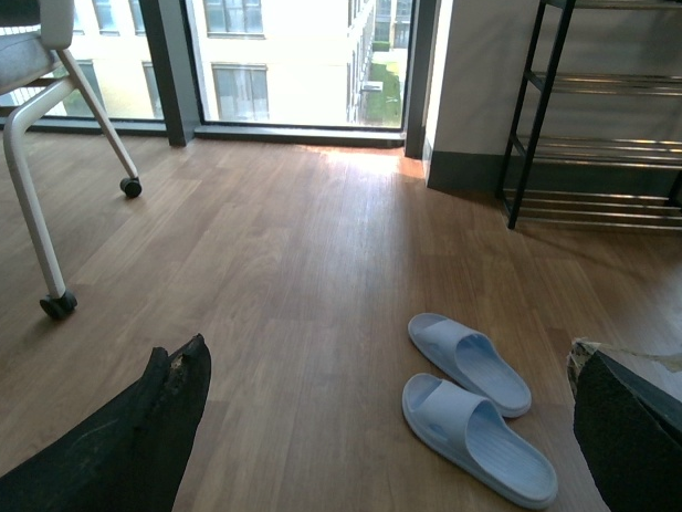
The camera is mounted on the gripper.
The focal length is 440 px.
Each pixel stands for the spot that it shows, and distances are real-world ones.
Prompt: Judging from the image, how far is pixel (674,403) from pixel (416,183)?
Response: About 49.5 inches

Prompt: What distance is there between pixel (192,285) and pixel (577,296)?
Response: About 30.3 inches

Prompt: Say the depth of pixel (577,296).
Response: About 34.1 inches

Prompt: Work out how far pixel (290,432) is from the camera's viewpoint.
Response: About 24.6 inches

